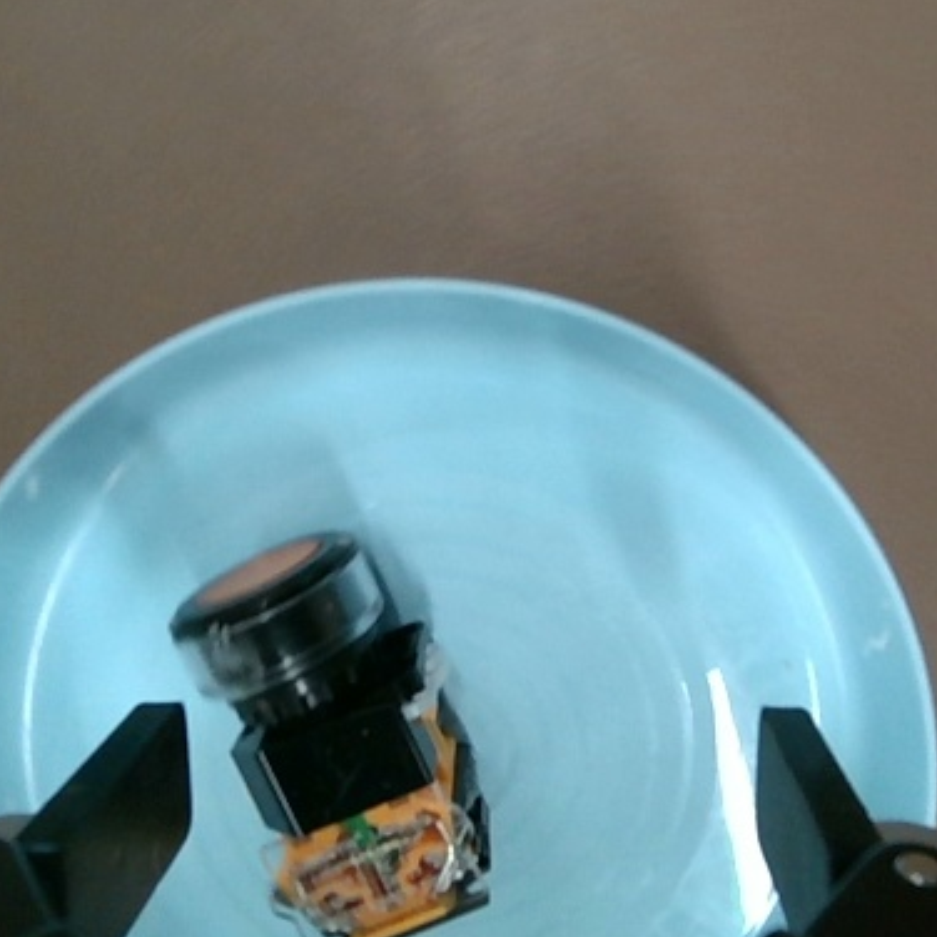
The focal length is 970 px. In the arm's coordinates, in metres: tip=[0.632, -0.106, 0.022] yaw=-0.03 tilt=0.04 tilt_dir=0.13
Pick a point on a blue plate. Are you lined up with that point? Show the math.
Blue plate: at (639, 569)
Spot straight below the gripper: (476, 703)
Gap right in the image: about 0.032 m
Gap up in the image: about 0.026 m
Image right, in the arm's axes = (cos(yaw), sin(yaw)) = (cos(-0.03), sin(-0.03)) = (1.000, -0.030)
Image up, in the arm's axes = (-sin(yaw), cos(yaw)) = (0.030, 1.000)
Move = gap right * image right + gap up * image up = 0.032 * (1.000, -0.030) + 0.026 * (0.030, 1.000) = (0.033, 0.025) m
New position = tip + move = (0.632, -0.106) + (0.033, 0.025) = (0.665, -0.081) m
Length of the move = sqrt(0.033^2 + 0.025^2) = 0.041 m
Lined up (within 0.02 m)? 0.041 >= 0.02, so no
